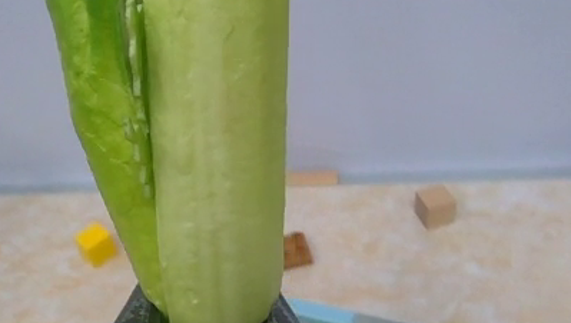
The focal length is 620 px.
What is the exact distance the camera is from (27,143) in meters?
0.63

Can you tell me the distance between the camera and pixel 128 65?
99 millimetres

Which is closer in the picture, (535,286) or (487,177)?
(535,286)

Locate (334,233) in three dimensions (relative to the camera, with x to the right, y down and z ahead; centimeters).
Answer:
(4.2, 6.4, 54.6)

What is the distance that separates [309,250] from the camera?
0.52 metres

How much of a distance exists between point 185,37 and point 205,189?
0.02m

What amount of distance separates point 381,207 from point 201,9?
0.49 meters

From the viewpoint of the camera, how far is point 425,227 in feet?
1.78

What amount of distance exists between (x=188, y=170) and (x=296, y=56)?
1.504ft

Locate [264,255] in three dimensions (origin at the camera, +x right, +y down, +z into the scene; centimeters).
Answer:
(-0.4, 1.7, 10.9)

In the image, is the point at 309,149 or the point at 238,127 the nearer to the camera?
the point at 238,127

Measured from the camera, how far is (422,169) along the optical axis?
0.61 meters

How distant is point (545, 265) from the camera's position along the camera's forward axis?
1.638ft

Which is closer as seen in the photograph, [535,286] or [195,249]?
[195,249]

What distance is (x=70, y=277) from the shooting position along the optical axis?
1.746 feet

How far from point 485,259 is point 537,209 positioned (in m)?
0.08

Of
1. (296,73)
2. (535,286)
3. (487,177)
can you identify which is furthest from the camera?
(487,177)

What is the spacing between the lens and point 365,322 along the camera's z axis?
370 millimetres

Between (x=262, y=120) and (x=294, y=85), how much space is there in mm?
471

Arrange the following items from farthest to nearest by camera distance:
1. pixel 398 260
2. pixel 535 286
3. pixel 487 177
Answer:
pixel 487 177
pixel 398 260
pixel 535 286

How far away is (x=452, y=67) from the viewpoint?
21.42 inches

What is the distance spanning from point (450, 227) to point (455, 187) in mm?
52

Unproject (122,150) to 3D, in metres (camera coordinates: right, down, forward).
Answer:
(-0.028, -0.002, 0.105)
